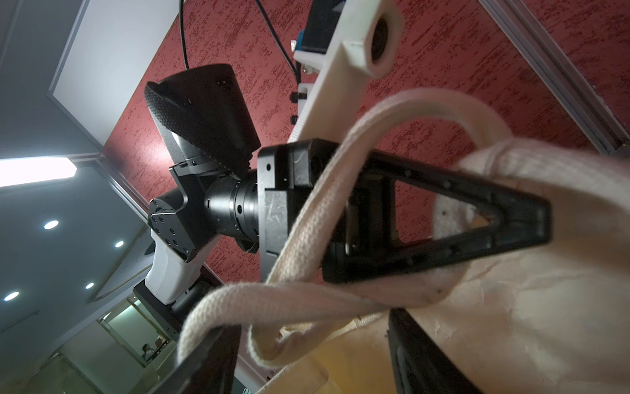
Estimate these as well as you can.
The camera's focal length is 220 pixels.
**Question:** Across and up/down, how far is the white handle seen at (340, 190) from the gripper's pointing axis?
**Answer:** right 1.3 centimetres, up 4.7 centimetres

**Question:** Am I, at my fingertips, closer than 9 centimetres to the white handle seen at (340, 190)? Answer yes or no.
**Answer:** yes

